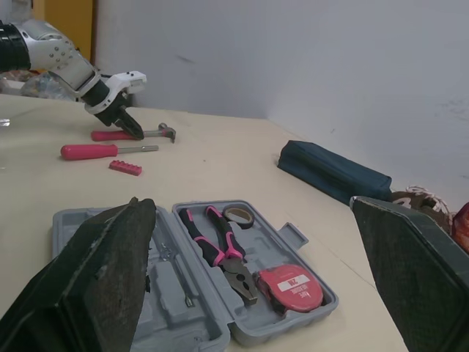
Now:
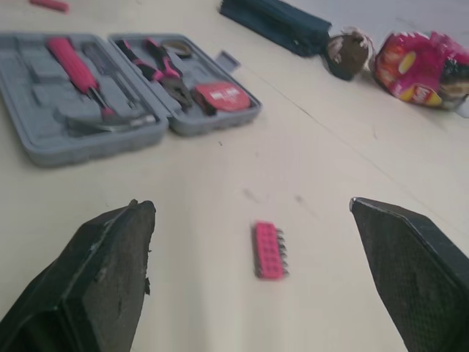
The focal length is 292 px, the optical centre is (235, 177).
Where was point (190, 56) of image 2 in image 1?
[252, 225]
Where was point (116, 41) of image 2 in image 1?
[179, 210]
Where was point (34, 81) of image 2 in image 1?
hidden
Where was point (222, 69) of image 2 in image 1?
[287, 244]
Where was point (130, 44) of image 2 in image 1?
[193, 212]
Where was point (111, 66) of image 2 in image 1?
[171, 244]
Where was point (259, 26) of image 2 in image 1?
[318, 182]
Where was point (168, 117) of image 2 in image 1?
[229, 323]
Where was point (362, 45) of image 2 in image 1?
[435, 208]
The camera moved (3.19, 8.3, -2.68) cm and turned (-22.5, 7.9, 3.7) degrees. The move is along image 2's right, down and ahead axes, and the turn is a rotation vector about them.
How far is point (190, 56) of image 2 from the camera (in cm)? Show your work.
Match in image 1: (252, 225)
Lens distortion: small
Without the rotation = (252, 225) rotated by (22.5, -7.9, -3.7) degrees = (210, 109)
Disparity in y = 109 - 56 = 53 px
Pixels from centre = 109 - 177 = -68 px
Depth = (focal length * move down - pixels from centre * move ahead) / disparity = (292 * 8.3 - (-68) * (-2.68)) / 53 = (2423.6 - 182.24) / 53 = 2241.36 / 53 = 42.3 cm
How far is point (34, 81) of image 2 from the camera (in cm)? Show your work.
Match in image 1: hidden, so can't triangulate
Depth by eye ~ 28.3 cm
